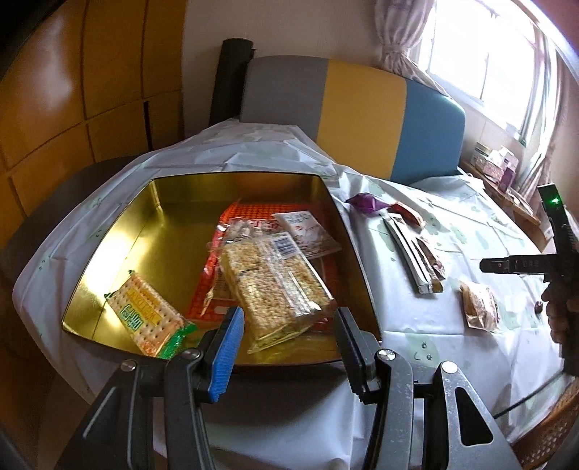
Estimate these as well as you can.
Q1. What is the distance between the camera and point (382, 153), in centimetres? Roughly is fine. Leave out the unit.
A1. 88

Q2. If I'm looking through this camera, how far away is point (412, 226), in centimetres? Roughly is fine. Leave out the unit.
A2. 35

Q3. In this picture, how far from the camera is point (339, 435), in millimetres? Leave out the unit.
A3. 128

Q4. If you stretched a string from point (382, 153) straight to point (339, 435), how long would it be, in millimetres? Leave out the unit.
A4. 1041

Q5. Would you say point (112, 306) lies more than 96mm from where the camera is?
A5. Yes

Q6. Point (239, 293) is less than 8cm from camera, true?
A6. No

